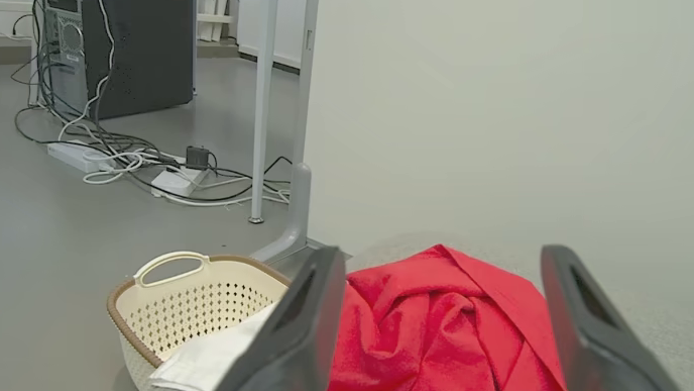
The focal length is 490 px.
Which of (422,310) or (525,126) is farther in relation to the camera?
(525,126)

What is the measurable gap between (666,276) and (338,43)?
71.2 centimetres

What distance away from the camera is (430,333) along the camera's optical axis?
279 millimetres

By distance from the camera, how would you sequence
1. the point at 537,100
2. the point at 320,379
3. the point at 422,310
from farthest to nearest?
the point at 537,100, the point at 422,310, the point at 320,379

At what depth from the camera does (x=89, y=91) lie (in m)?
1.678

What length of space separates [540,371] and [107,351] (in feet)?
2.810

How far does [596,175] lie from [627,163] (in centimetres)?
5.2

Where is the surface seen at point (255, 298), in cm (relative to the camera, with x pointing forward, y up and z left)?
(88.9, -17.8, 15.1)

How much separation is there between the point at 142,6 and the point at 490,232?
1.365 meters

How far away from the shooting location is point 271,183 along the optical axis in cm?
165.0

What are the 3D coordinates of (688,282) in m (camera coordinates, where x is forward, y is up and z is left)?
(0.693, -0.138, -0.543)

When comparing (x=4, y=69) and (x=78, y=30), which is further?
(x=4, y=69)

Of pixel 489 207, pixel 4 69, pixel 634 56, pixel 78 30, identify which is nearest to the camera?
pixel 634 56

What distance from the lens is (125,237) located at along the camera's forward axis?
1.269 meters

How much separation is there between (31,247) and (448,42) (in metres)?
0.979

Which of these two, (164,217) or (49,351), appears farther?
(164,217)

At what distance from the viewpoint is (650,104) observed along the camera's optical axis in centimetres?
67.6

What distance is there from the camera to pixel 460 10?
81.4 centimetres

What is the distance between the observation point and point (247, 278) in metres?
0.910

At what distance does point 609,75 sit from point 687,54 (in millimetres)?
111

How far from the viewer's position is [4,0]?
2.189m

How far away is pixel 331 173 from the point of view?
104.5 cm

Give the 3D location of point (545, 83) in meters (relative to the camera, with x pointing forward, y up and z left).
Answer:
(0.760, 0.182, -0.317)
